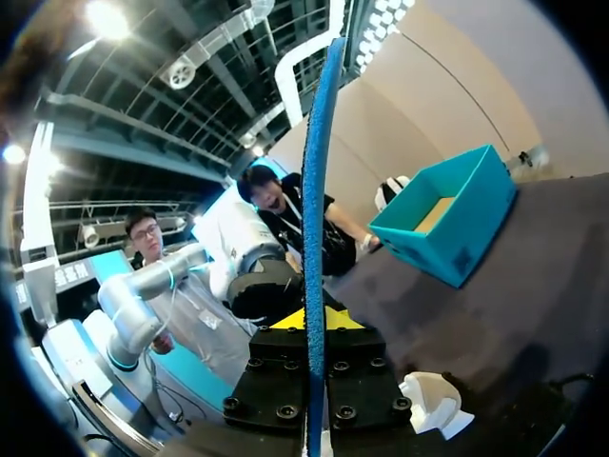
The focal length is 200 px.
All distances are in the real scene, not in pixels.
**What distance is there between point <448, 109> and point <339, 192>?**
1.50 meters

**distance from point <235, 196> to point <447, 246>?**
1.80 meters

**What is the distance between the camera and point <339, 192>?**
1.98 meters

